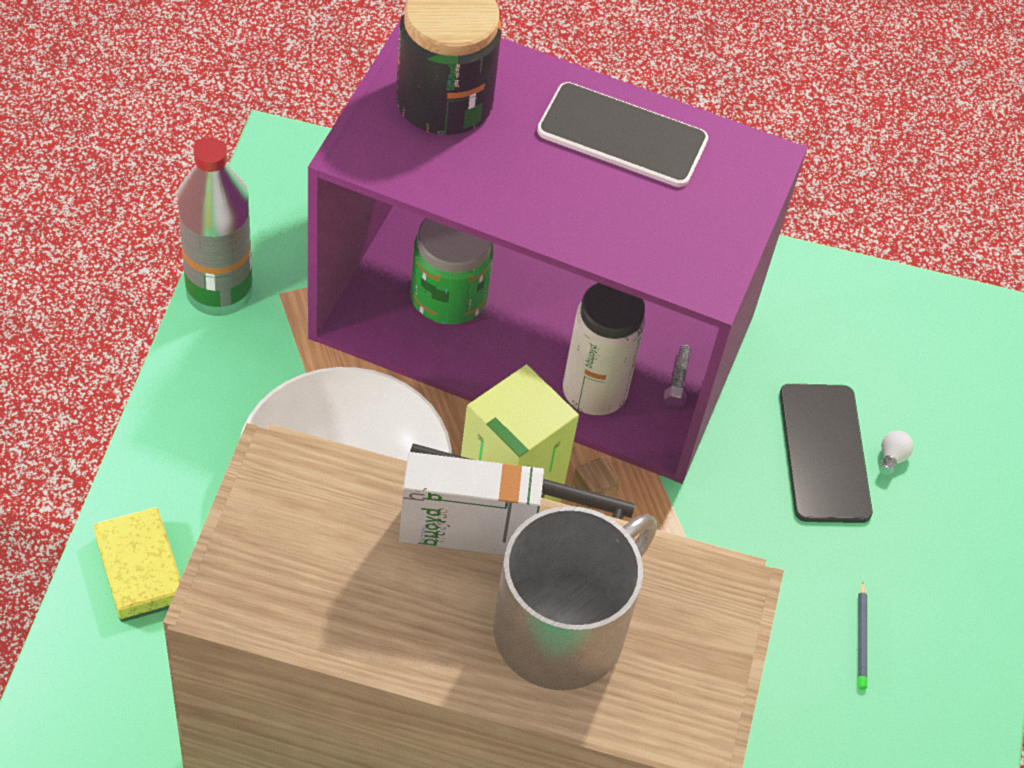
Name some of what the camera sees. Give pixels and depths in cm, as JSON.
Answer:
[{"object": "phone", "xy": [623, 134], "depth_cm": 172.7}, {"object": "box", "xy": [466, 502], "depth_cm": 125.8}]

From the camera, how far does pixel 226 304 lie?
1894 mm

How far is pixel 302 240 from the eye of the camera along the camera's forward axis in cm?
196.9

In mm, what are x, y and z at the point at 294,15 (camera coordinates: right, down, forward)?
(-349, -591, 3098)

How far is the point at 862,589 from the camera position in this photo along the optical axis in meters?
1.79

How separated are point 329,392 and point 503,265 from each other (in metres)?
0.25

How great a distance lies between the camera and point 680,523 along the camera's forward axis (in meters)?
1.82

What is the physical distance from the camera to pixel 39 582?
249.5 cm

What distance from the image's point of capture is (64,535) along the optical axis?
253.6 cm

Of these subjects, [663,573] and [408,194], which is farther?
[408,194]

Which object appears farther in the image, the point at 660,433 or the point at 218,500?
the point at 660,433

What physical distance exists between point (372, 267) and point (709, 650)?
0.77m

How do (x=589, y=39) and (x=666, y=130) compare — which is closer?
(x=666, y=130)

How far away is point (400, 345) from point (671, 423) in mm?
275

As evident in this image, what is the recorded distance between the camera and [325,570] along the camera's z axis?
4.242ft

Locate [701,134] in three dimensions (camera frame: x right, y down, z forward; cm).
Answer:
(17.0, -22.4, 173.5)

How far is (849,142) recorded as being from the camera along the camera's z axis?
3.05m

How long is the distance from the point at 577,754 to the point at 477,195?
59.8 centimetres
